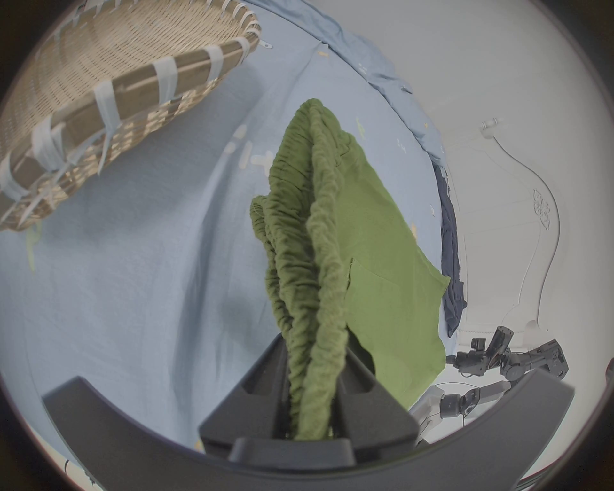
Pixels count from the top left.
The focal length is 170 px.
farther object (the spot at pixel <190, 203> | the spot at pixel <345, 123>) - The spot at pixel <345, 123>.
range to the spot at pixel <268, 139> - 13 centimetres.
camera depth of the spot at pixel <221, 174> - 11 centimetres.
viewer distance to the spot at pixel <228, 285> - 10 centimetres.
